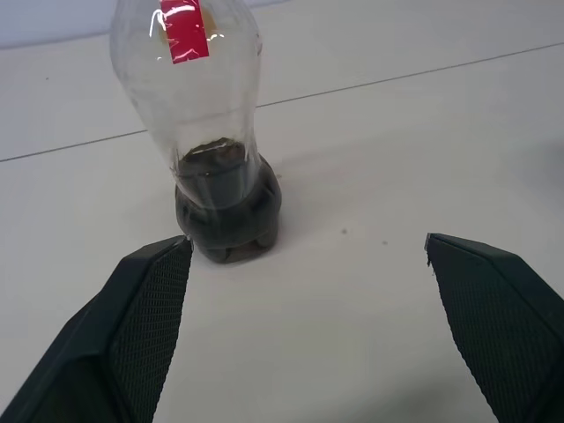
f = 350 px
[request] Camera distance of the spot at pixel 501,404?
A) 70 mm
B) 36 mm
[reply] A) 70 mm
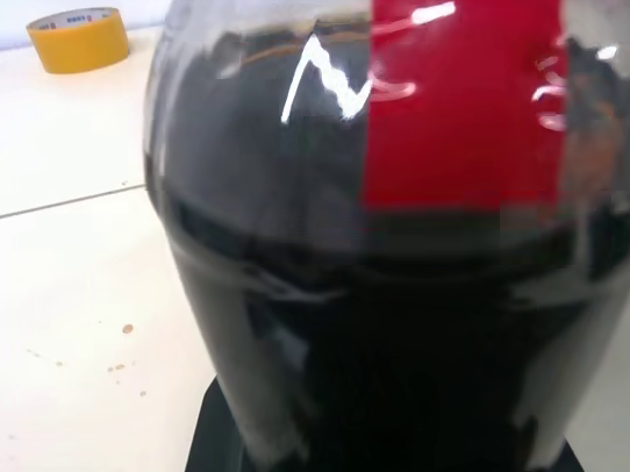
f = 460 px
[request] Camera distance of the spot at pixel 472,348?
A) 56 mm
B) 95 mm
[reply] B) 95 mm
